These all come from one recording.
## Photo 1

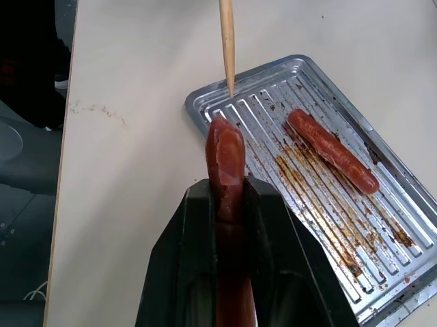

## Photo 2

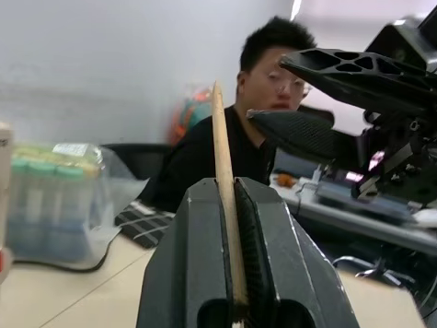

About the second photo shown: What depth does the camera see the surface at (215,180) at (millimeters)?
I'd estimate 98 mm.
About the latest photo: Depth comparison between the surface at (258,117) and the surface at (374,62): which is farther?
The surface at (258,117).
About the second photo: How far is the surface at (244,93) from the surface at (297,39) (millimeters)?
Straight line: 175 mm.
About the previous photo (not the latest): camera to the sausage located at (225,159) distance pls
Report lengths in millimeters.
Estimated at 87 mm.
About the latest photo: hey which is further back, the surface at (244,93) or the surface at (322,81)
The surface at (244,93) is deeper.
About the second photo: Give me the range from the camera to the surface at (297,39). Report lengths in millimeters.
Roughly 866 mm from the viewpoint.
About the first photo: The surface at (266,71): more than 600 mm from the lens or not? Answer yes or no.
no
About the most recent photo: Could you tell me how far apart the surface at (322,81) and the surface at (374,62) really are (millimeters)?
They're about 32 mm apart.
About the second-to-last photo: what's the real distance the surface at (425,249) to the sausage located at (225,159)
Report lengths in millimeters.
I get 209 mm.
